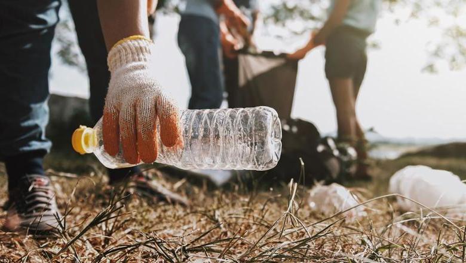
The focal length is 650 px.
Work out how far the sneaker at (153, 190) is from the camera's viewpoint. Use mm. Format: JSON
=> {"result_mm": 1214}
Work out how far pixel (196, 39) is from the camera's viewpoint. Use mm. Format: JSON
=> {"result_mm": 1734}
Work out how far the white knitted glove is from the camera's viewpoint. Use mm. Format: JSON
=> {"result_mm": 779}
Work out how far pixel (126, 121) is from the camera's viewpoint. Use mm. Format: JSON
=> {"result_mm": 778}
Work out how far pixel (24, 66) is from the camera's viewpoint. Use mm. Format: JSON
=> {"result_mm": 1010}
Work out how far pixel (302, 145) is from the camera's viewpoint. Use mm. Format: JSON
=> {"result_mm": 1796}
